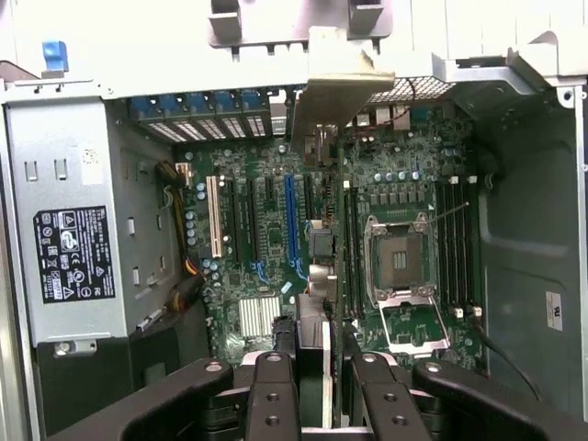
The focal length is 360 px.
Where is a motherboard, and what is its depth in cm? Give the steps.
Pixel: (264, 213)
Edge pixels: (188, 248), (478, 235)
Apparent size = sqrt((478 - 188)^2 + (248 - 235)^2) = 290 px
Actual size: about 31.9 cm
Depth = focal length * actual size / apparent size = 360 * 31.9 / 290 = 39.6 cm
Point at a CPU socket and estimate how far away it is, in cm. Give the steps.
Pixel: (399, 261)
Edge pixels: (397, 224), (401, 301)
Apparent size = sqrt((401 - 397)^2 + (301 - 224)^2) = 77 px
Actual size: about 8.4 cm
Depth = focal length * actual size / apparent size = 360 * 8.4 / 77 = 39.3 cm
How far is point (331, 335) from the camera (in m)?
0.126
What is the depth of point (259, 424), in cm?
7.4
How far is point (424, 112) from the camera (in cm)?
38.8
